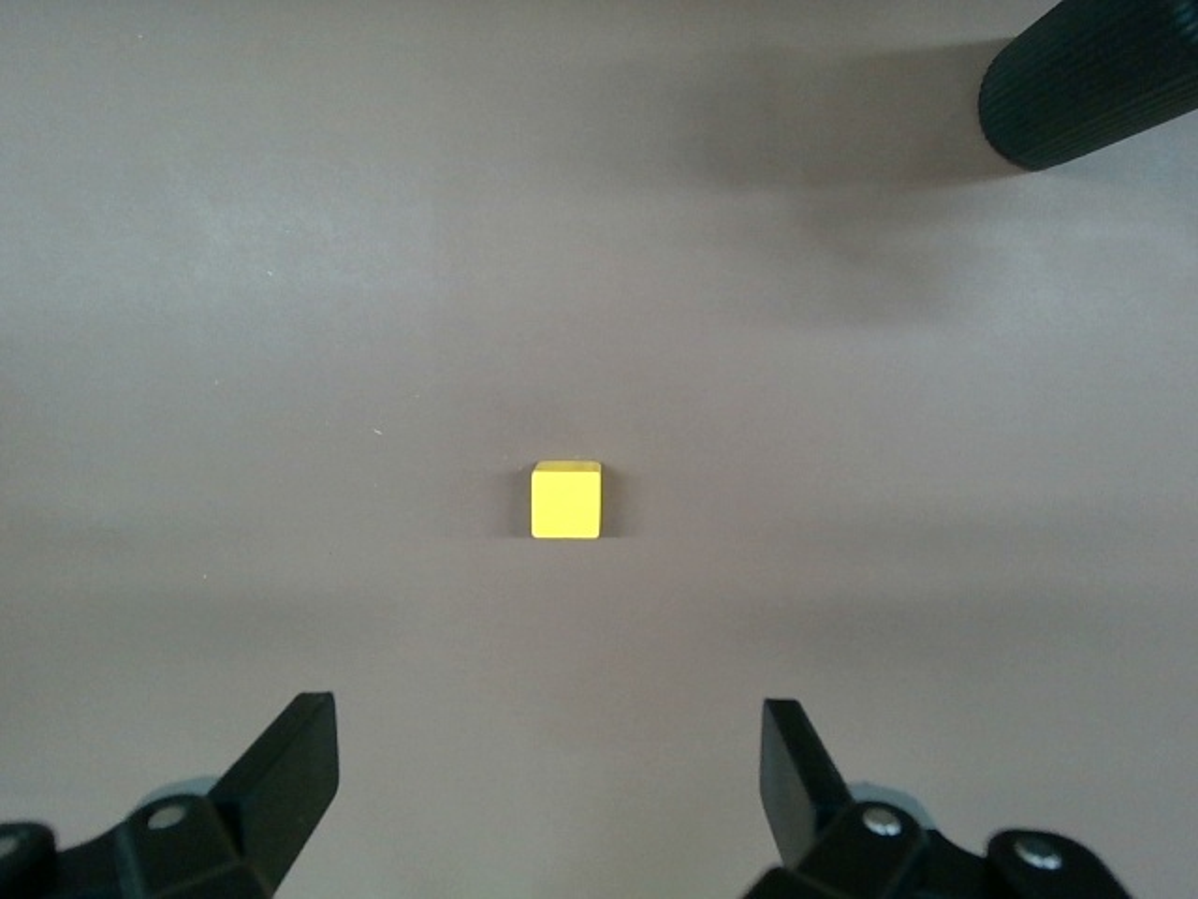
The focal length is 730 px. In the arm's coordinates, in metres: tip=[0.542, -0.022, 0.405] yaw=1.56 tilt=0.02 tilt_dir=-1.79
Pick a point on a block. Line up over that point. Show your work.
Block: pixel (566, 499)
Where the gripper would land: (594, 480)
Offset right in the image ≈ -0.020 m
Offset up in the image ≈ -0.013 m
Image right, in the arm's axes = (cos(yaw), sin(yaw)) = (cos(1.56), sin(1.56)) = (0.011, 1.000)
Image up, in the arm's axes = (-sin(yaw), cos(yaw)) = (-1.000, 0.011)
Move = offset right × image right + offset up × image up = -0.020 × (0.011, 1.000) + (-0.013) × (-1.000, 0.011) = (0.013, -0.020) m
Goal = tip + move = (0.542, -0.022) + (0.013, -0.020) = (0.555, -0.042) m
Distance to move = √(0.013² + (-0.020)²) = 0.024 m
Lined up before the move (within 0.02 m)? 0.024 ≥ 0.02, so no
